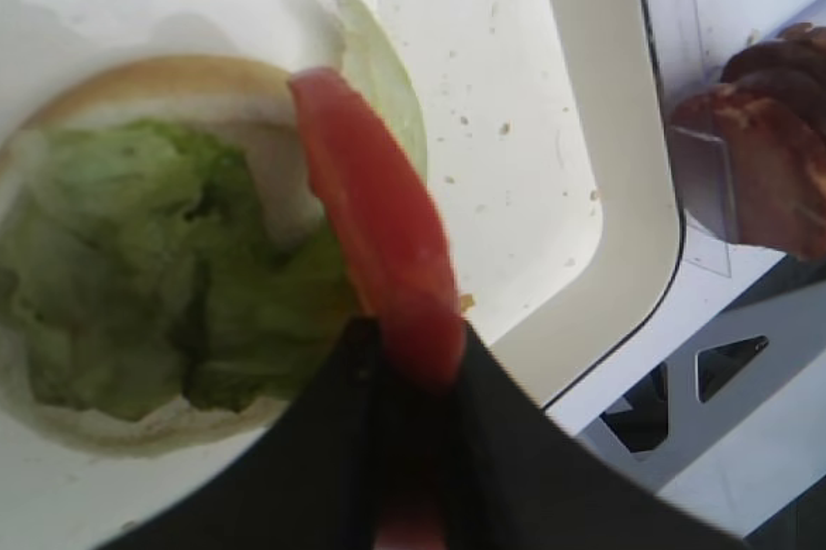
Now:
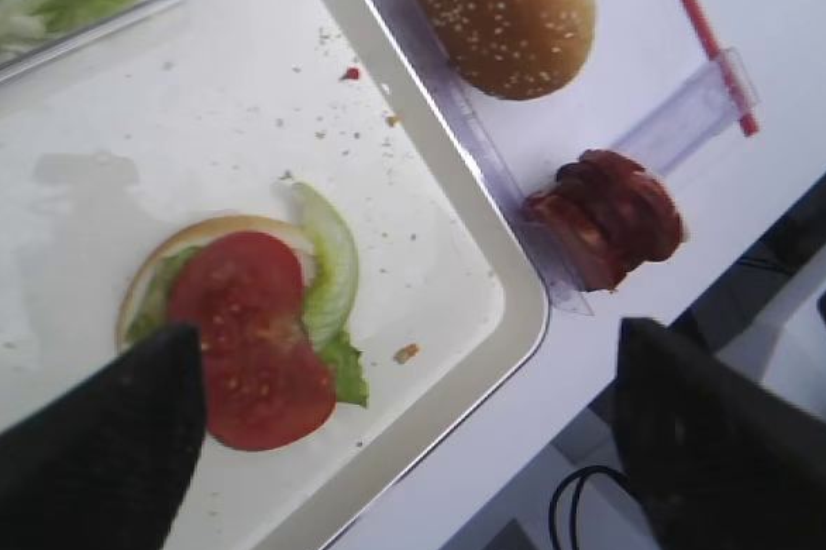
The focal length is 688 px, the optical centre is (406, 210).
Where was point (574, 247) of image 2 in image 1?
[773, 189]
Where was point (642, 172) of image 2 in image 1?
out of view
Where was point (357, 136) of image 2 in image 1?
out of view
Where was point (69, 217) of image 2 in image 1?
out of view
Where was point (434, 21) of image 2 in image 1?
out of view
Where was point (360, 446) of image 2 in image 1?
hidden
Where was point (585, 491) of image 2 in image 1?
hidden
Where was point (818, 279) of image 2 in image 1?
out of view
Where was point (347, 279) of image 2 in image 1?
hidden
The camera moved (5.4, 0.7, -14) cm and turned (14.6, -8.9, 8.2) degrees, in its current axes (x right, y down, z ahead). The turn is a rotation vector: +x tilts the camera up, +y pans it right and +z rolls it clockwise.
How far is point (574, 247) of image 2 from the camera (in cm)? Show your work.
Same point in image 1: (773, 189)
Lens distortion: small
Corrected for the turn = (773, 189) rotated by (-14.6, 8.9, -8.2) degrees = (937, 306)
Disparity in x = 937 - 574 = 363 px
Pixels from centre = 937 - 406 = 531 px
Depth = (focal length * move right - pixels from centre * move ahead) / disparity = (688 * 5.4 - 531 * (-14)) / 363 = (3715.2 - (-7434)) / 363 = 11149.2 / 363 = 30.7 cm
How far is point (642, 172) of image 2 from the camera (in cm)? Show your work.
Same point in image 1: out of view, so can't triangulate
Depth by eye: about 31.1 cm
